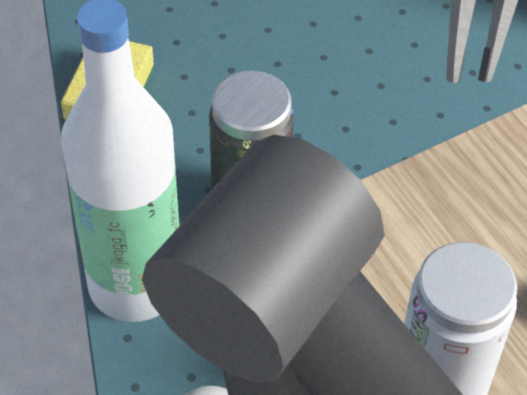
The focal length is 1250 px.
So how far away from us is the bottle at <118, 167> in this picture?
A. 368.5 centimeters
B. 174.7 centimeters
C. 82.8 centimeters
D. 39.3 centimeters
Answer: C.
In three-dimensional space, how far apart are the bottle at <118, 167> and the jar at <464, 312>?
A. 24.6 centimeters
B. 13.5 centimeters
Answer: A.
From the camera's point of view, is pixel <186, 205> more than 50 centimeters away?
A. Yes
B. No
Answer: A.
